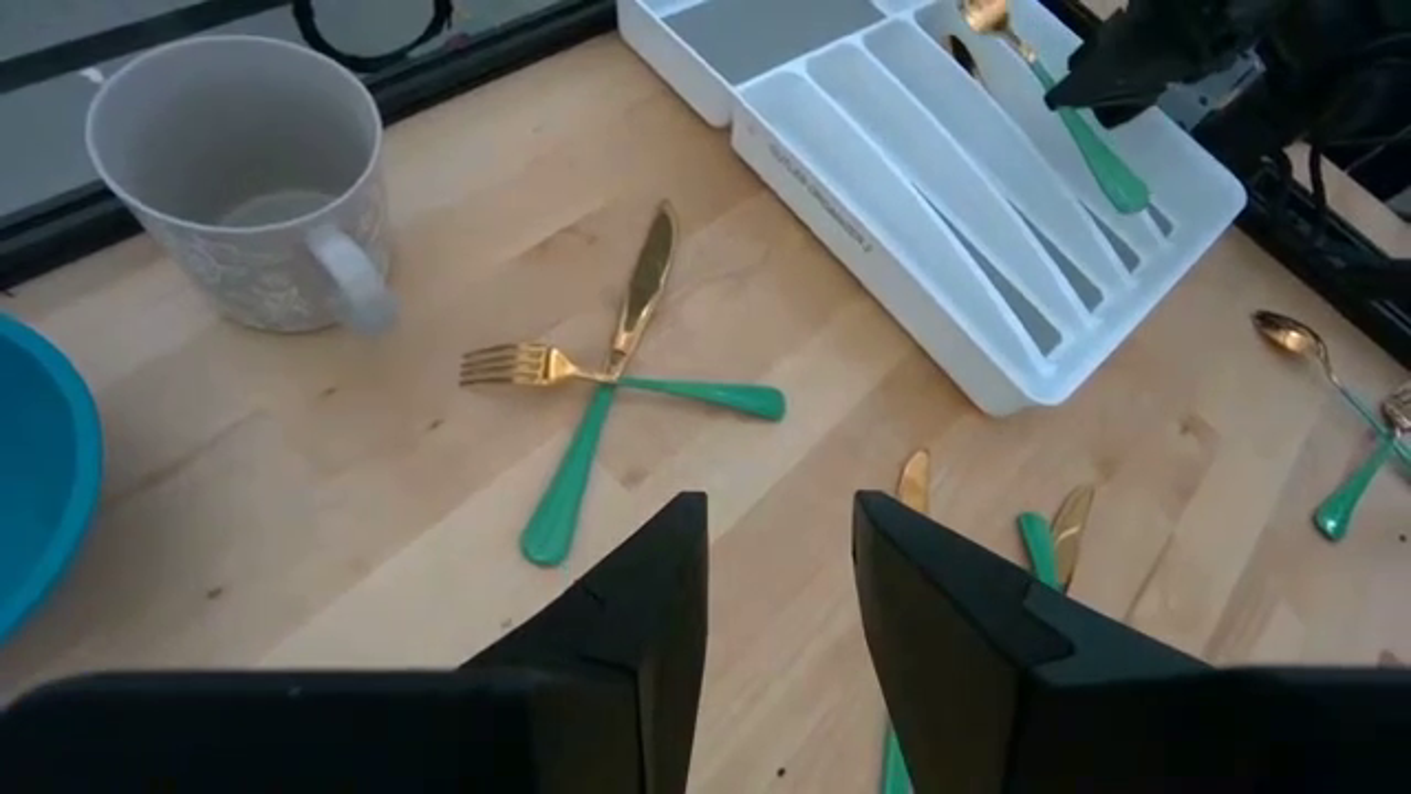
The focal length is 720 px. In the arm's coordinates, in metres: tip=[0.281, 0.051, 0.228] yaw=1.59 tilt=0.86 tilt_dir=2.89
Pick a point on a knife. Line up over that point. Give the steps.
Knife: pixel (545, 539)
Spot straight below the gripper: (577, 683)
Error right in the picture ≈ -0.021 m
Error up in the picture ≈ 0.062 m
Picture right, in the arm's axes = (cos(yaw), sin(yaw)) = (cos(1.59), sin(1.59)) = (-0.019, 1.000)
Picture up, in the arm's axes = (-sin(yaw), cos(yaw)) = (-1.000, -0.019)
Move = error right × picture right + error up × picture up = -0.021 × (-0.019, 1.000) + 0.062 × (-1.000, -0.019) = (-0.062, -0.022) m
Goal = tip + move = (0.281, 0.051) + (-0.062, -0.022) = (0.219, 0.029) m
Distance to move = √((-0.062)² + (-0.022)²) = 0.066 m
Lined up before moving (within 0.02 m)? 0.066 ≥ 0.02, so no
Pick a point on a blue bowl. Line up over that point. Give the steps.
Blue bowl: pixel (51, 433)
Spot straight below the gripper: (577, 683)
Error right in the picture ≈ -0.211 m
Error up in the picture ≈ 0.080 m
Picture right, in the arm's axes = (cos(yaw), sin(yaw)) = (cos(1.59), sin(1.59)) = (-0.019, 1.000)
Picture up, in the arm's axes = (-sin(yaw), cos(yaw)) = (-1.000, -0.019)
Move = error right × picture right + error up × picture up = -0.211 × (-0.019, 1.000) + 0.080 × (-1.000, -0.019) = (-0.076, -0.213) m
Goal = tip + move = (0.281, 0.051) + (-0.076, -0.213) = (0.205, -0.162) m
Distance to move = √((-0.076)² + (-0.213)²) = 0.226 m
Lined up before moving (within 0.02 m)? 0.226 ≥ 0.02, so no
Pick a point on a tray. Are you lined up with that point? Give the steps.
Tray: pixel (922, 164)
Spot straight below the gripper: (577, 683)
Error right in the picture ≈ 0.203 m
Error up in the picture ≈ 0.335 m
Picture right, in the arm's axes = (cos(yaw), sin(yaw)) = (cos(1.59), sin(1.59)) = (-0.019, 1.000)
Picture up, in the arm's axes = (-sin(yaw), cos(yaw)) = (-1.000, -0.019)
Move = error right × picture right + error up × picture up = 0.203 × (-0.019, 1.000) + 0.335 × (-1.000, -0.019) = (-0.339, 0.197) m
Goal = tip + move = (0.281, 0.051) + (-0.339, 0.197) = (-0.058, 0.248) m
Distance to move = √((-0.339)² + 0.197²) = 0.392 m
Lined up (within 0.02 m)? 0.392 ≥ 0.02, so no
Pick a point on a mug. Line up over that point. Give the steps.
Mug: pixel (232, 133)
Spot straight below the gripper: (577, 683)
Error right in the picture ≈ -0.184 m
Error up in the picture ≈ 0.227 m
Picture right, in the arm's axes = (cos(yaw), sin(yaw)) = (cos(1.59), sin(1.59)) = (-0.019, 1.000)
Picture up, in the arm's axes = (-sin(yaw), cos(yaw)) = (-1.000, -0.019)
Move = error right × picture right + error up × picture up = -0.184 × (-0.019, 1.000) + 0.227 × (-1.000, -0.019) = (-0.224, -0.188) m
Goal = tip + move = (0.281, 0.051) + (-0.224, -0.188) = (0.057, -0.137) m
Distance to move = √((-0.224)² + (-0.188)²) = 0.292 m
Lined up before moving (within 0.02 m)? 0.292 ≥ 0.02, so no
